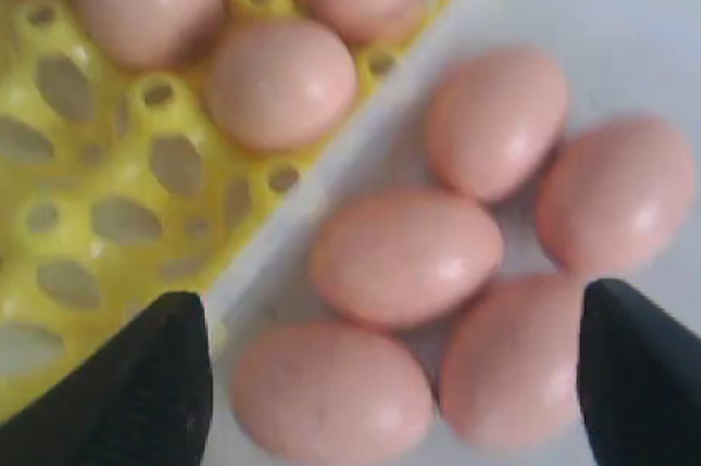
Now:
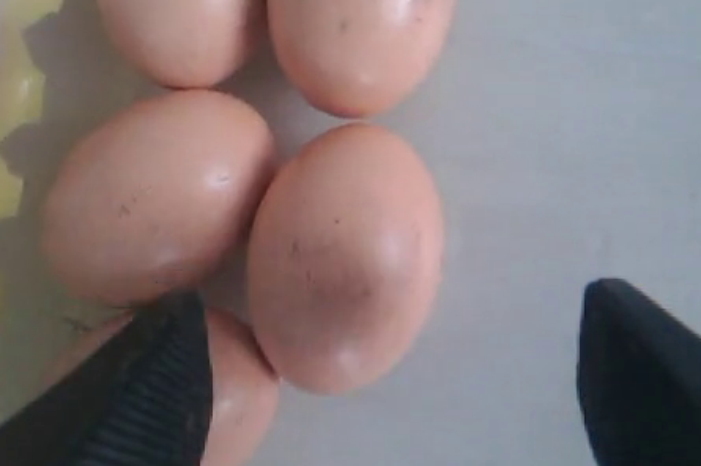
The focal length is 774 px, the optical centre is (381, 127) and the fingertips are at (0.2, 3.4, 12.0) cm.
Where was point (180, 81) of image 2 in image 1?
[464, 188]
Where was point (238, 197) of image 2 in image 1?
[463, 288]
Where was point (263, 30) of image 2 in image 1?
[535, 186]
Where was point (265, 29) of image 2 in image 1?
[538, 186]
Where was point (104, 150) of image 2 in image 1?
[388, 209]
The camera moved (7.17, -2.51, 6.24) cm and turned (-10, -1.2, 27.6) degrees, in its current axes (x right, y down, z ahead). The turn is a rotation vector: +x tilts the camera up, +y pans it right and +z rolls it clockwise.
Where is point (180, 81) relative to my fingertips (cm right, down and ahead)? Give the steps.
Match in image 1: (464, 188)
Lens distortion: small
Without the rotation = (464, 188) rotated by (10, 1.2, -27.6) degrees = (467, 8)
Parallax in x = 467 - 180 = 287 px
Pixels from centre = 467 - 381 = 86 px
Depth = (focal length * move right - pixels from centre * move ahead) / parallax = (774 * 7.17 - 86 * 6.24) / 287 = (5549.58 - 536.64) / 287 = 5012.94 / 287 = 17.5 cm
Right of the camera = (x - centre x) * depth / focal length = (180 - 381) * 17.5 / 774 = -4.5 cm
Down from the camera = (y - centre y) * depth / focal length = (81 - 127) * 17.5 / 774 = -1.0 cm
From the fingertips = (right, down, depth) - fingertips = (-4.5, -1.0, 17.5) - (0.2, 3.4, 12.0) = (-4.7, -4.4, 5.5) cm
Would the fingertips close on that exact spot? no
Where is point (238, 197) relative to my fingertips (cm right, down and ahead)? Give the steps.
Match in image 1: (463, 288)
Lens distortion: small
Without the rotation = (463, 288) rotated by (10, 1.2, -27.6) degrees = (510, 97)
Parallax in x = 510 - 238 = 272 px
Pixels from centre = 510 - 381 = 129 px
Depth = (focal length * move right - pixels from centre * move ahead) / parallax = (774 * 7.17 - 129 * 6.24) / 272 = (5549.58 - 804.96) / 272 = 4744.62 / 272 = 17.4 cm
Right of the camera = (x - centre x) * depth / focal length = (238 - 381) * 17.4 / 774 = -3.2 cm
Down from the camera = (y - centre y) * depth / focal length = (197 - 127) * 17.4 / 774 = 1.6 cm
From the fingertips = (right, down, depth) - fingertips = (-3.2, 1.6, 17.4) - (0.2, 3.4, 12.0) = (-3.4, -1.8, 5.4) cm
Would the fingertips close on that exact spot? no
